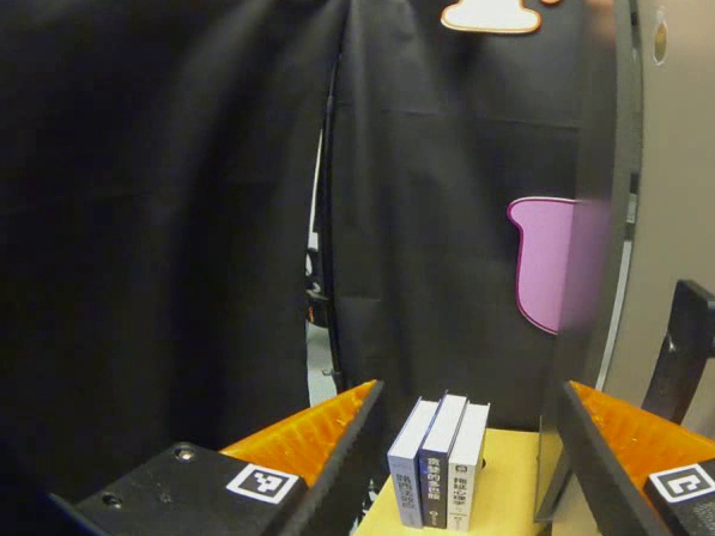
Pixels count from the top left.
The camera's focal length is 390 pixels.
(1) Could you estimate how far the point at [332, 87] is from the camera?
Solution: 61.2 cm
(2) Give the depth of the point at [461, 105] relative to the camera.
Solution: 58.5 cm
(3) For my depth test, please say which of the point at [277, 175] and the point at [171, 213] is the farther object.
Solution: the point at [277, 175]
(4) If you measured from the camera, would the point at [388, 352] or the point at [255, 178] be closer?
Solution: the point at [255, 178]
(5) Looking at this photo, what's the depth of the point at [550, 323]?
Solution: 62.8 cm
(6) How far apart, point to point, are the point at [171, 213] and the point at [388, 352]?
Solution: 49.6 cm
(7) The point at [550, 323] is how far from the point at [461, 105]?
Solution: 47.7 cm
